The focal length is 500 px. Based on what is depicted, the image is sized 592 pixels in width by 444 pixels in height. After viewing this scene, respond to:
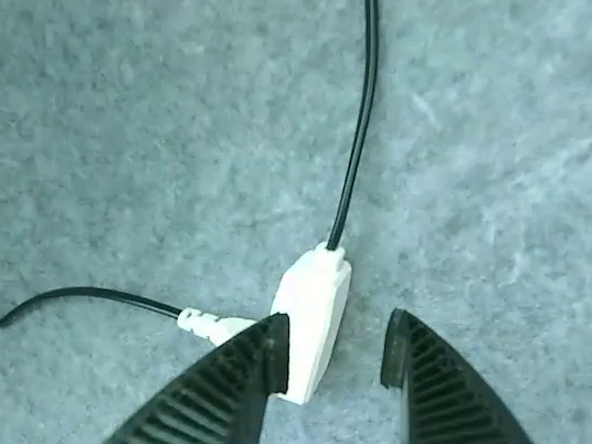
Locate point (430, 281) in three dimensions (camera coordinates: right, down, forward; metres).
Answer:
(0.048, 0.021, 0.174)

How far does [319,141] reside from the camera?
0.176 meters

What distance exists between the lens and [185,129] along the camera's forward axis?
7.65 inches

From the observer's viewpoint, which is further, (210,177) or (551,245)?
(210,177)

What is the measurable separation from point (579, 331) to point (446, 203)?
0.061 m

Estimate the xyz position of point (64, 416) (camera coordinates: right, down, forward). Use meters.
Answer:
(-0.119, 0.101, 0.263)

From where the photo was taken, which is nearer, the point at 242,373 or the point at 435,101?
the point at 242,373

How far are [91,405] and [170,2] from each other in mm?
192

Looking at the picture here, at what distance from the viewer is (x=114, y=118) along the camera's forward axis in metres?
0.205

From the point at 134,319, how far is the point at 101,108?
0.301 ft

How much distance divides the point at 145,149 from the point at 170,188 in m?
0.018

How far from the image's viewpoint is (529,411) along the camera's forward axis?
6.82 inches

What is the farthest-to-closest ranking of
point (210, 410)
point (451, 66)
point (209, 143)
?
point (209, 143), point (451, 66), point (210, 410)

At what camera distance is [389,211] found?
0.173 metres

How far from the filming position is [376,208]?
0.174 meters

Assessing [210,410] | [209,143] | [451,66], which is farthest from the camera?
[209,143]

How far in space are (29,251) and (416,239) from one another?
180 mm

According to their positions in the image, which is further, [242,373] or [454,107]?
[454,107]

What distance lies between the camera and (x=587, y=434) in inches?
6.59

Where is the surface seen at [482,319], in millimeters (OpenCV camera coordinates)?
(65, 34, 171)

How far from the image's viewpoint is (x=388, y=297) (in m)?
0.181

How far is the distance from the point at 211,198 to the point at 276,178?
0.096 ft

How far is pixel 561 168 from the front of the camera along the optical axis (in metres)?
0.150
